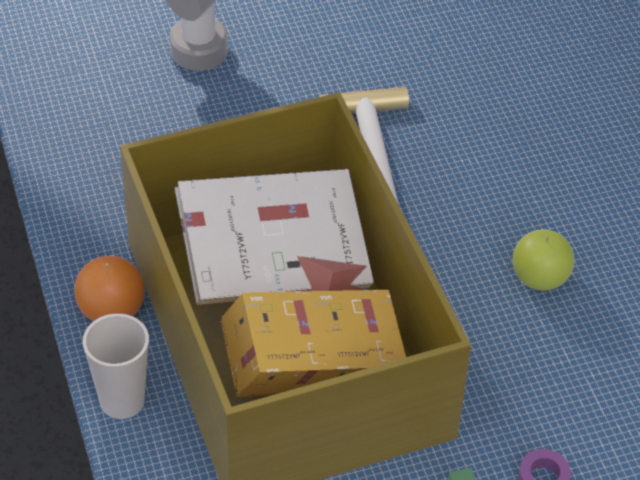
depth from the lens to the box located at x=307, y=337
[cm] 183 centimeters
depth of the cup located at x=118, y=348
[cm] 192 centimeters
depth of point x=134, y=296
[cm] 198 centimeters
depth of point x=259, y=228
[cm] 193 centimeters
